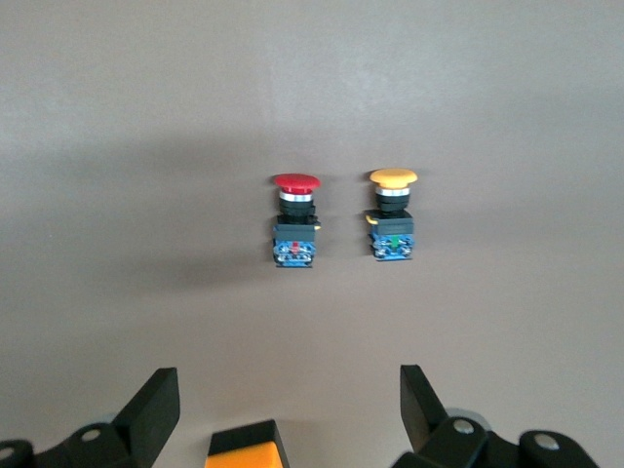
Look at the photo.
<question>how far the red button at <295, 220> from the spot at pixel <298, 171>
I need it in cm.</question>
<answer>Around 4.6 centimetres.</answer>
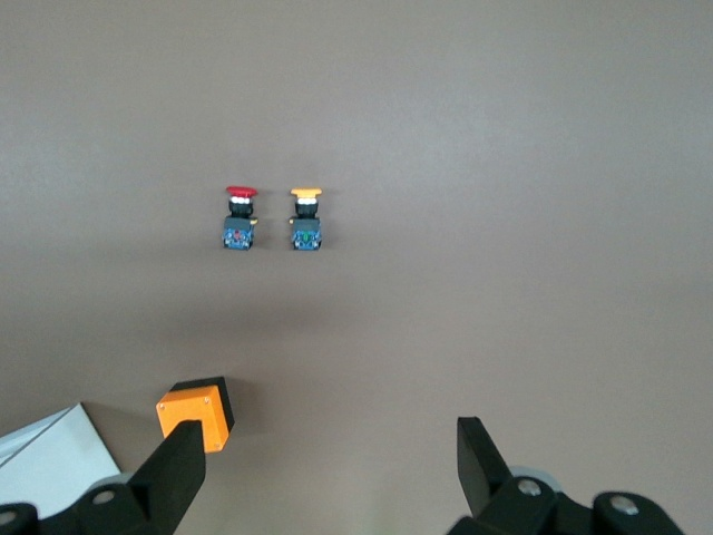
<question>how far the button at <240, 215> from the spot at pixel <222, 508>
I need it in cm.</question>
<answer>Around 44.6 centimetres.</answer>
